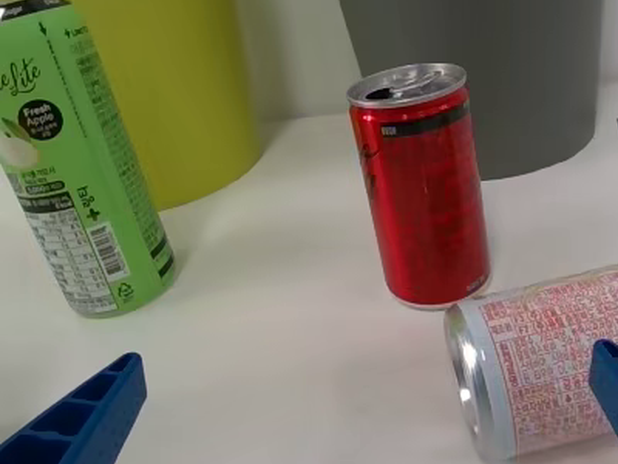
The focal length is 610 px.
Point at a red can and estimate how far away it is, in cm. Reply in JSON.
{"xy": [422, 186], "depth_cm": 25.7}
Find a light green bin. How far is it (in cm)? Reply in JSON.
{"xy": [147, 17], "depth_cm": 39.4}
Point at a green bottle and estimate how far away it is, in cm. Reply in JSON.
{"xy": [70, 156], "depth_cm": 29.1}
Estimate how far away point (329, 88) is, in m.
0.57
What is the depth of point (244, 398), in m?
0.26
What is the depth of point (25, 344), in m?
0.33
